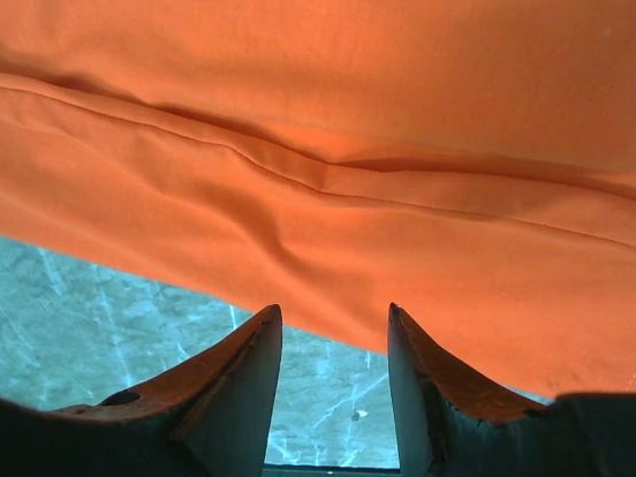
Prompt: Does the hand's line of travel pass the orange cloth at x=479, y=158 at a distance of 4 centimetres or less?
Response: No

Prompt: How much further along its pointing direction must the tool tip go to reach the level of the orange cloth at x=479, y=158? Tell me briefly.
Response: Looks like 5.2 centimetres.

